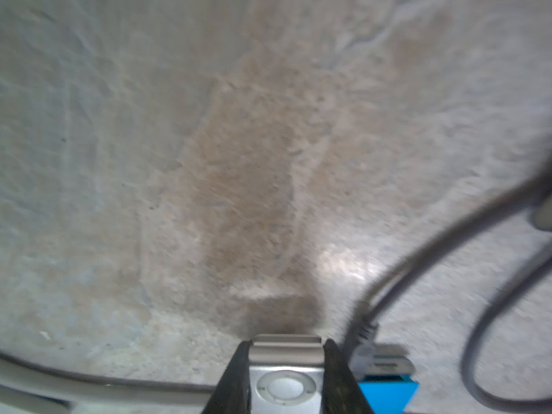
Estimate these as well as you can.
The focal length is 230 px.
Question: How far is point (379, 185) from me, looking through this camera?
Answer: 7.2 cm

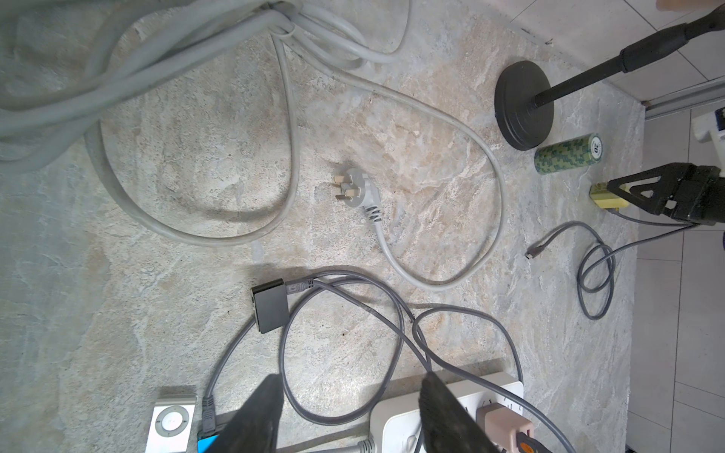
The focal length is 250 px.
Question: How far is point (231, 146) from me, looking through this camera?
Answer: 21.5 cm

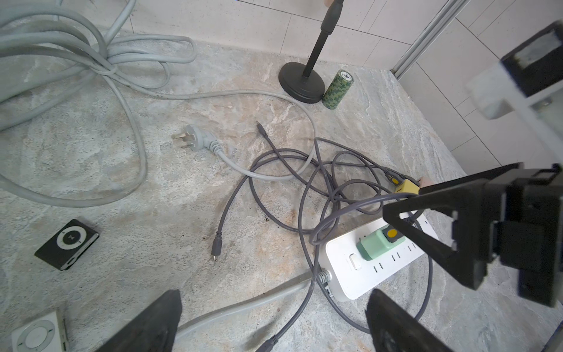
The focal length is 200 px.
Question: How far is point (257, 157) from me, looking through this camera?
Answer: 32.2 cm

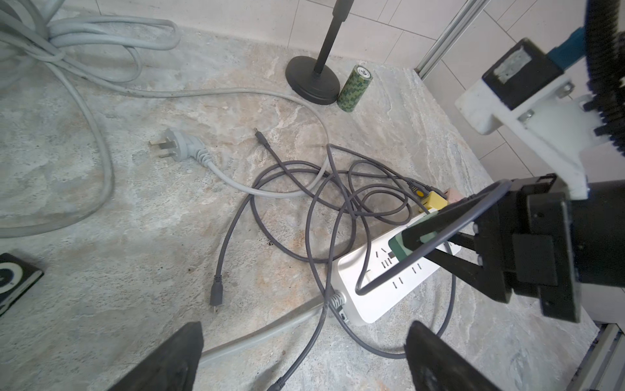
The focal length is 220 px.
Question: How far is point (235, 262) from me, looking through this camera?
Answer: 23.5 cm

